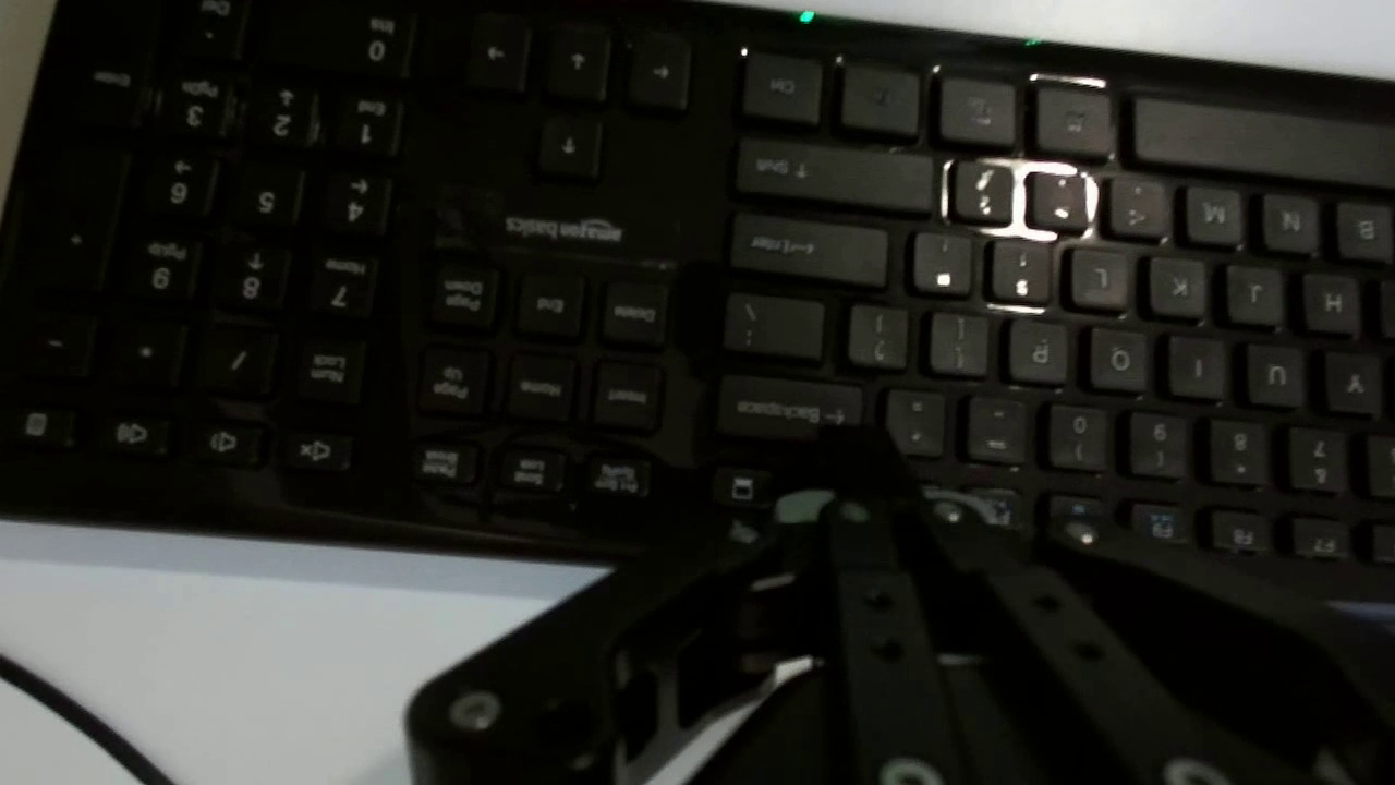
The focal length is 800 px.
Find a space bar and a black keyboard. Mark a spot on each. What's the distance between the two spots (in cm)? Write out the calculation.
Space bar: at (1189, 134), depth ≈ 19.4 cm
Black keyboard: at (472, 268), depth ≈ 17.9 cm
Difference in the image plane ≈ 17.3 cm
Depth difference = 19.4 - 17.9 = 1.5 cm
Total distance = √(difference in the image plane² + depth difference²) = √(17.3² + 1.5²) = 17.4 cm
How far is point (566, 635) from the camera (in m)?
0.098
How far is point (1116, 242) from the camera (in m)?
0.192
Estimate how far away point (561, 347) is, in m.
0.180
